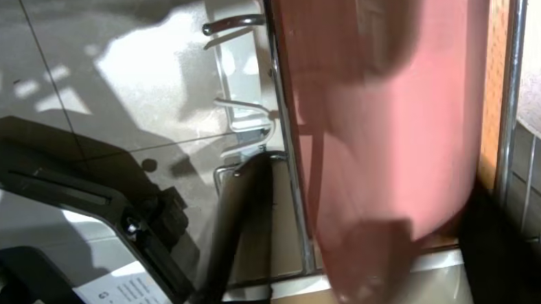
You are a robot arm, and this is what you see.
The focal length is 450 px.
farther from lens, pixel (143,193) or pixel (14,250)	pixel (143,193)
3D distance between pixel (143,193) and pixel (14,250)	25.6 cm
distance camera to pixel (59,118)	75.8 cm
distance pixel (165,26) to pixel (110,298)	40.5 cm
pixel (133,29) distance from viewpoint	71.8 cm
